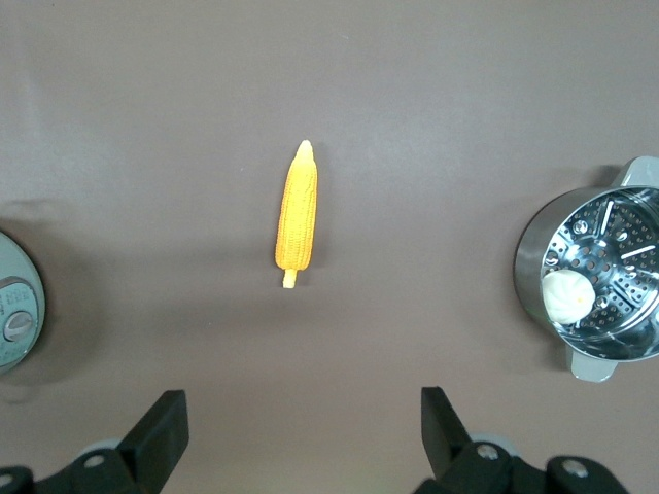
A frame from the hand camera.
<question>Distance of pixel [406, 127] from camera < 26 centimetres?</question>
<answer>nope</answer>
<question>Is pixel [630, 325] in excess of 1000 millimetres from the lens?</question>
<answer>nope</answer>
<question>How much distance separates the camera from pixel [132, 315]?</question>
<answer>60.8 centimetres</answer>
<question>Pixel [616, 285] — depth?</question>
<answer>56.2 centimetres</answer>
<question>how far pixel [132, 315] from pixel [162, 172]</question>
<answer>22.4 centimetres</answer>
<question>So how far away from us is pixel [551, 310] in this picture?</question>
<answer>54.1 centimetres</answer>
